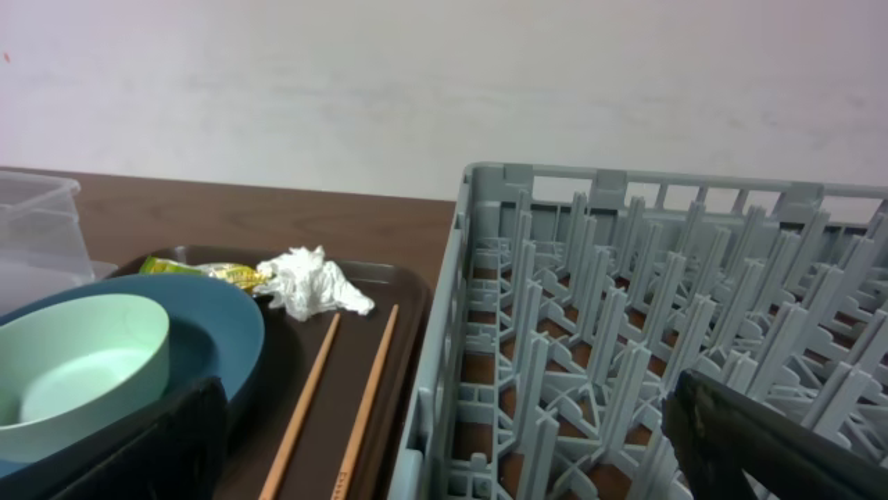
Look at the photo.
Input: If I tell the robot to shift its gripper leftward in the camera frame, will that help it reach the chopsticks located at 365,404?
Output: yes
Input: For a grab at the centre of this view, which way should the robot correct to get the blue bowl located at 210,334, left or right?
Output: left
